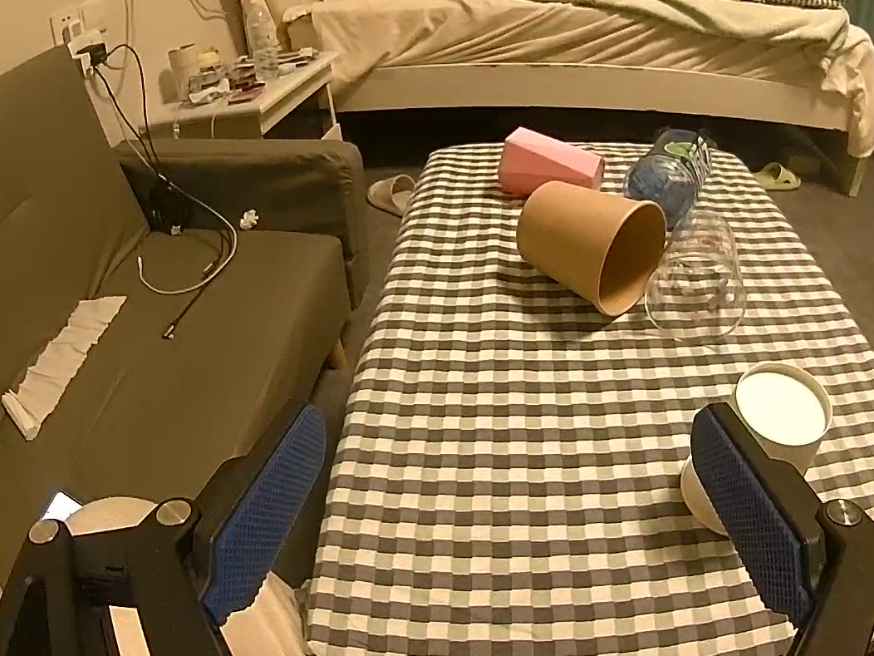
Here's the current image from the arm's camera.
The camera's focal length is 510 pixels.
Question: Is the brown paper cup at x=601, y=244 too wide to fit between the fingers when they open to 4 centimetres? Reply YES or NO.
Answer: YES

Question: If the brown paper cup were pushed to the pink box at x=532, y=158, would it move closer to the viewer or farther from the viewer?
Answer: farther

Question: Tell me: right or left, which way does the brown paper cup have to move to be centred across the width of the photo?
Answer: left

